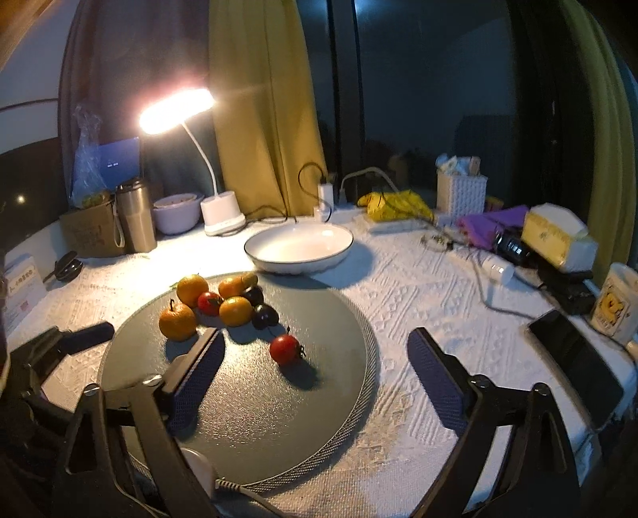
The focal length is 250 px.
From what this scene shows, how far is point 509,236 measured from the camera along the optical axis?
12.47 inches

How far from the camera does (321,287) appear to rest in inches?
12.60

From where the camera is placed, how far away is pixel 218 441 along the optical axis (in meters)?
0.136

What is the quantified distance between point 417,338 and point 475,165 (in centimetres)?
50.6

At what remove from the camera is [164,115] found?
0.347 m

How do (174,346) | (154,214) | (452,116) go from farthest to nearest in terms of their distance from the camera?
(452,116), (154,214), (174,346)

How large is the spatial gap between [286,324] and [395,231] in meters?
0.318

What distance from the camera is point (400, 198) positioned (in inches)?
18.71

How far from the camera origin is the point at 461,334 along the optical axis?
8.62 inches

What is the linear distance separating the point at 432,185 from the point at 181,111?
26.60 inches

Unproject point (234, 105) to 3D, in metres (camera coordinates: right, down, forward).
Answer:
(-0.183, -0.349, 0.451)

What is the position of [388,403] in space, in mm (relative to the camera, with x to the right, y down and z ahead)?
(58, 114, 167)

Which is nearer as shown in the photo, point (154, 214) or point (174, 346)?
point (174, 346)

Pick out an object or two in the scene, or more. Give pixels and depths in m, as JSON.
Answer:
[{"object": "round grey mat", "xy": [279, 418], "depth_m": 0.158}, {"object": "red tomato", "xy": [284, 350], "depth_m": 0.198}, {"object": "empty white bowl", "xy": [299, 247], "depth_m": 0.429}]

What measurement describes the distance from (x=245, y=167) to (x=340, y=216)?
257mm

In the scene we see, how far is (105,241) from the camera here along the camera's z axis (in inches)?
16.58

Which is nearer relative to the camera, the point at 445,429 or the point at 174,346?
the point at 445,429

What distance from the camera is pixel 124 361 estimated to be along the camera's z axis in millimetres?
196
